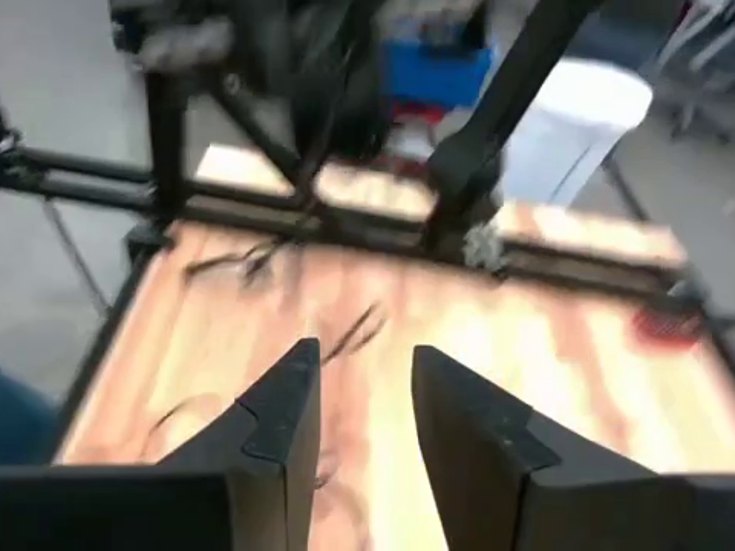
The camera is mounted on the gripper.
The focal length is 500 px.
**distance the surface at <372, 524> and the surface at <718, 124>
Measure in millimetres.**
~3842 mm

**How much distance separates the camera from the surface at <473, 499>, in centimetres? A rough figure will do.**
About 8 cm.

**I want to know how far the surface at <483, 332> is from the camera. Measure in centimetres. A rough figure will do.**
Around 61 cm.

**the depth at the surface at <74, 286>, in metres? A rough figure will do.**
Maybe 1.39 m.

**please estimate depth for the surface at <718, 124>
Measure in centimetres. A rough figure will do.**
Approximately 334 cm.

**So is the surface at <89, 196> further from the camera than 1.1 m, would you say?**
No

